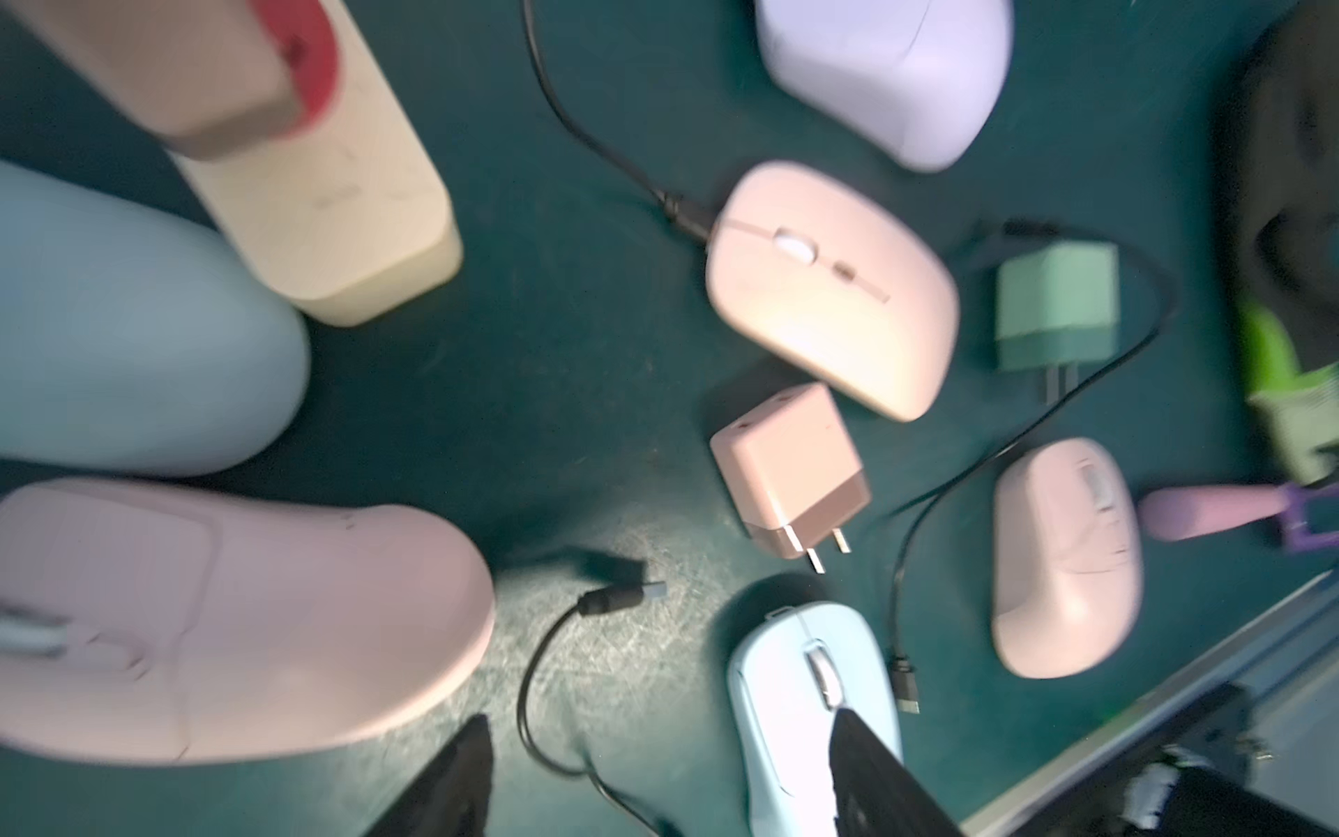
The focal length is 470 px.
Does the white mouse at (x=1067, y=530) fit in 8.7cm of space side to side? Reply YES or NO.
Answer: YES
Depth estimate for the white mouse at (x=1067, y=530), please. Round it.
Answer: About 20cm
